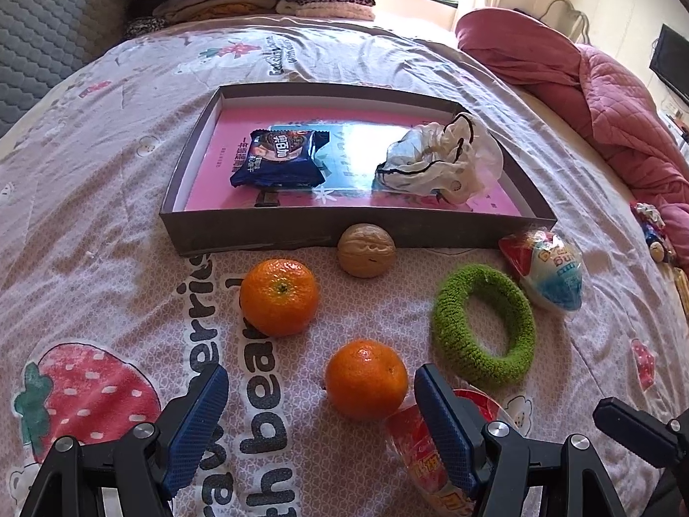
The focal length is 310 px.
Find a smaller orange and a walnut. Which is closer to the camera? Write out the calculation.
Smaller orange: at (278, 297), depth ≈ 14.3 cm
Walnut: at (366, 248), depth ≈ 16.8 cm
Depths: 14.3 < 16.8
Answer: smaller orange
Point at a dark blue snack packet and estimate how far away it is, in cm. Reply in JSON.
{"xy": [280, 159], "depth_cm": 20.3}
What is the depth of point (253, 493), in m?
0.12
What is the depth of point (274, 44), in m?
0.45
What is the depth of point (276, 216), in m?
0.17
